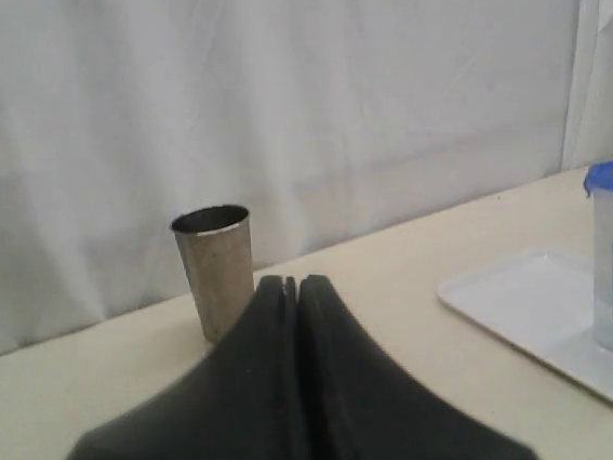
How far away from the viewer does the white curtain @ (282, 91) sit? 72.6 cm
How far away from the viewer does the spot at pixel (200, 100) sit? 67.8 cm
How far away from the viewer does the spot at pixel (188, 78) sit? 66.3 cm
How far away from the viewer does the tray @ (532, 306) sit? 60.8 cm
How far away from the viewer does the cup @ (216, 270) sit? 56.8 cm
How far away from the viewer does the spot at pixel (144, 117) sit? 65.3 cm
